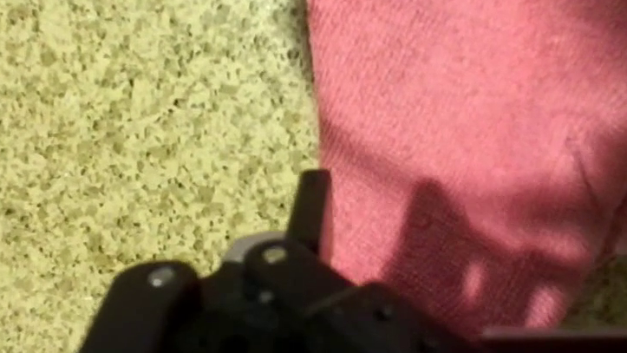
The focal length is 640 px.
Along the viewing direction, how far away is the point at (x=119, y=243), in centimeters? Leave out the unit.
28.4

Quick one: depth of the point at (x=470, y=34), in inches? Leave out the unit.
8.3

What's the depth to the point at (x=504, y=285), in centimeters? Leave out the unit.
21.6

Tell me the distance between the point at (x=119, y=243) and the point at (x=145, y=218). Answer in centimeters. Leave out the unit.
1.7

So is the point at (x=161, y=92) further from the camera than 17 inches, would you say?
no

